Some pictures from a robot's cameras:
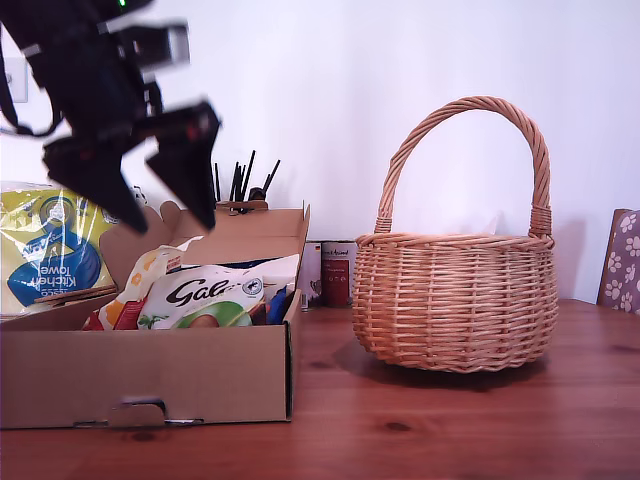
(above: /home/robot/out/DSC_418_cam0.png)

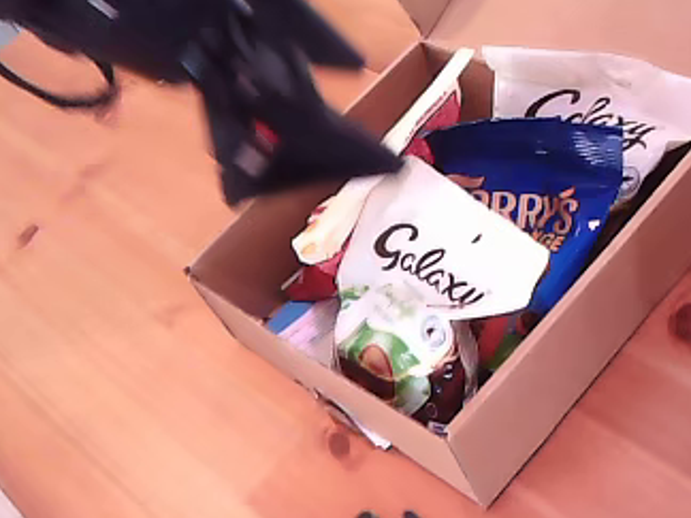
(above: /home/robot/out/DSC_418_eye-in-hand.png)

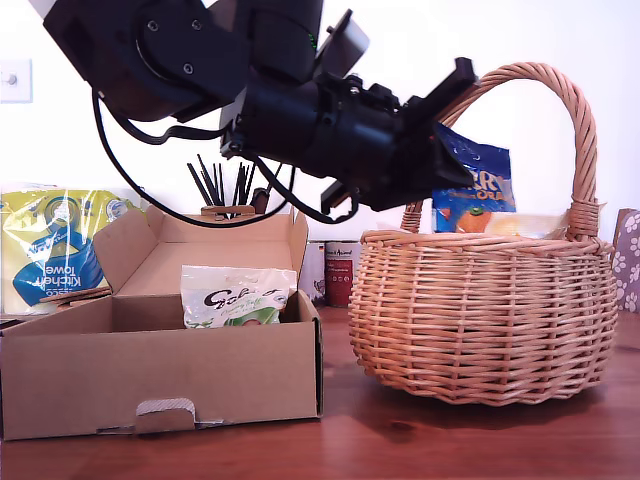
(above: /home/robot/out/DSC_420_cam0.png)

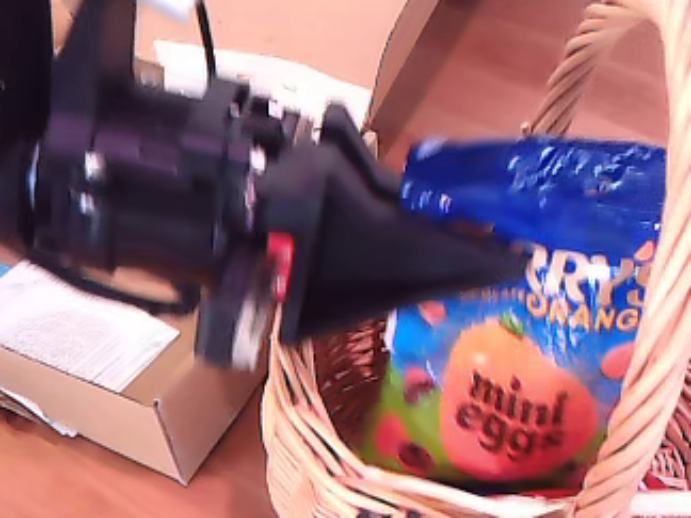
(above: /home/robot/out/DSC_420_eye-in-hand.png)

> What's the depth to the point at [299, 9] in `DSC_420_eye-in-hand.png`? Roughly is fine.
Its depth is about 22 inches.
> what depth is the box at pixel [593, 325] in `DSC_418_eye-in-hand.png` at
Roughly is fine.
The box at pixel [593, 325] in `DSC_418_eye-in-hand.png` sits about 17 inches away.
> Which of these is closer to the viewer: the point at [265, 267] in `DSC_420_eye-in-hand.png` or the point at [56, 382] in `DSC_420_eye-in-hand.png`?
The point at [265, 267] in `DSC_420_eye-in-hand.png` is nearer.
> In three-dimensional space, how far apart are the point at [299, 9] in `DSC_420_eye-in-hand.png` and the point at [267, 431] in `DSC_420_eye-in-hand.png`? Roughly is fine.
They're about 11 inches apart.
